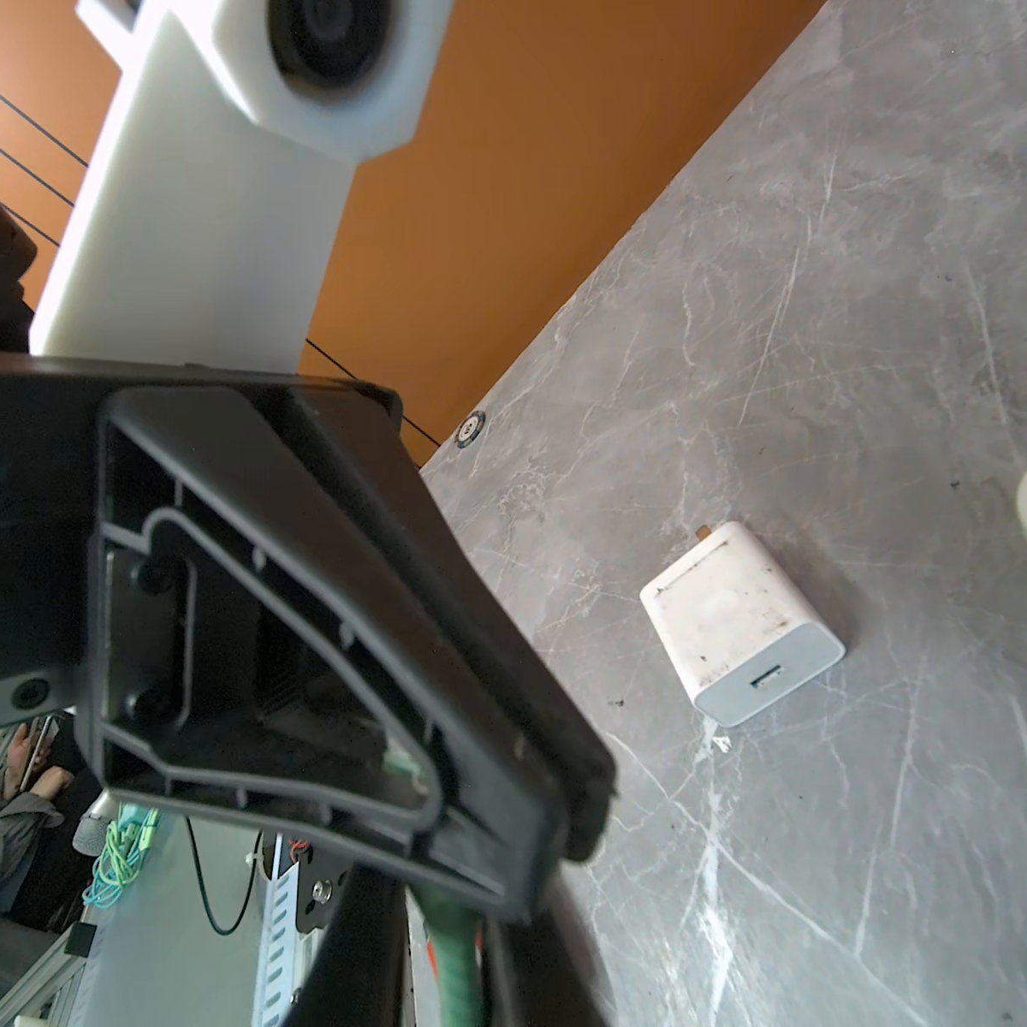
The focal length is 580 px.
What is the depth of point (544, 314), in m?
0.593
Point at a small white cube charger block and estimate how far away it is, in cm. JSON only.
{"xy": [739, 620], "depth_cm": 22.0}
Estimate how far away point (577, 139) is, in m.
0.524
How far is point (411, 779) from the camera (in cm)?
7.5
